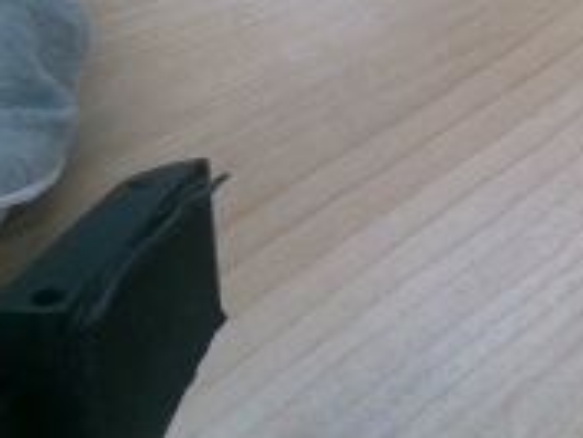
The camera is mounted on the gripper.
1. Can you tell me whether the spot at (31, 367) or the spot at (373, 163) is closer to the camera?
The spot at (31, 367).
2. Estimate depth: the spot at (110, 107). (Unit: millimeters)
~204mm.
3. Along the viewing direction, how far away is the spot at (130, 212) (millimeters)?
~87mm.
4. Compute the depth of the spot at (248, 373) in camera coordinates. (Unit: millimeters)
~161mm.
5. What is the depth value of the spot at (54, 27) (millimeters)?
~166mm.
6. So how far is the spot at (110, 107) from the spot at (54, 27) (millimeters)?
~40mm.
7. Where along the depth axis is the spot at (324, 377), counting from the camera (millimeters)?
~159mm.
